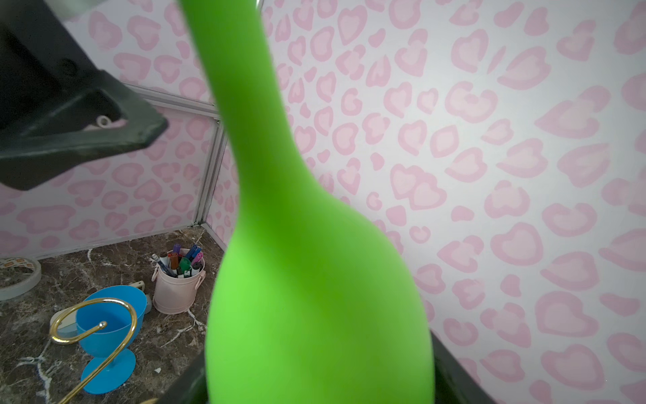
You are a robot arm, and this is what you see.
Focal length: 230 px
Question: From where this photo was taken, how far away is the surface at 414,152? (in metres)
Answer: Approximately 0.470 metres

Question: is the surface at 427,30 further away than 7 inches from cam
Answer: Yes

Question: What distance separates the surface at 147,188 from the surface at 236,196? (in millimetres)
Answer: Approximately 252 millimetres

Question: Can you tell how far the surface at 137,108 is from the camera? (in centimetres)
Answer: Approximately 9.6 centimetres

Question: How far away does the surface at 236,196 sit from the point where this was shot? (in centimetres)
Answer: Approximately 77.3 centimetres

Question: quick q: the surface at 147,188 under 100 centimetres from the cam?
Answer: Yes

